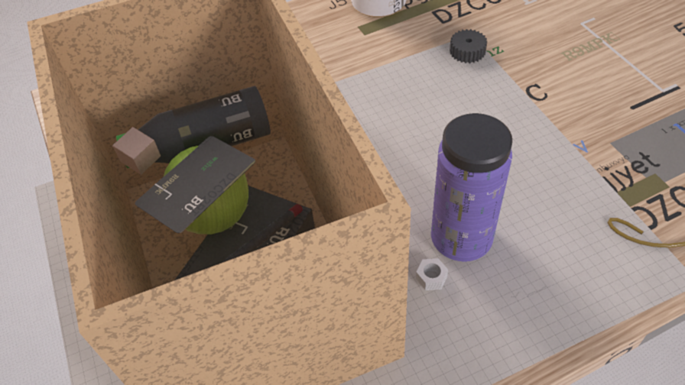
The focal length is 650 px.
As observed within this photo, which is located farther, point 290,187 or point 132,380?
point 290,187

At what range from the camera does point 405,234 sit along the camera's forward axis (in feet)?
1.344

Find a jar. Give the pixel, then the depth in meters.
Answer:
(470, 185), 0.521 meters

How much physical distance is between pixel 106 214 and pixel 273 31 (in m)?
0.210

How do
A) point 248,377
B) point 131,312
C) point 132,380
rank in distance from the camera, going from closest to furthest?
point 131,312
point 132,380
point 248,377

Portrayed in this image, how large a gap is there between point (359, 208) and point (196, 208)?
125 millimetres

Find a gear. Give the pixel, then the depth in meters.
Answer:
[468,46], 0.782 meters

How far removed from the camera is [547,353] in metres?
0.558

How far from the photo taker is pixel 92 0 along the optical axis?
2.430m

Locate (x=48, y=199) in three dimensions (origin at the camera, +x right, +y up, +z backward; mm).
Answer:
(-317, -8, -696)

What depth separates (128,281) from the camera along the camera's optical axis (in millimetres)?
496

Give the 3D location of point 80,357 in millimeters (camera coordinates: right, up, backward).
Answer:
(-236, -148, -581)

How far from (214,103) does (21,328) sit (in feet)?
4.288

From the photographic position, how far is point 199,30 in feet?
1.913

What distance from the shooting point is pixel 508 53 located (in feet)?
2.617

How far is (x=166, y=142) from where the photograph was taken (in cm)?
55.5

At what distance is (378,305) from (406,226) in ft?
0.298

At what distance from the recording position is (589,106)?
2.410ft

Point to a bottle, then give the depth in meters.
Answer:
(207,121), 0.562 meters

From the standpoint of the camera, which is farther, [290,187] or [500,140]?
[290,187]

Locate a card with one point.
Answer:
(194, 184)
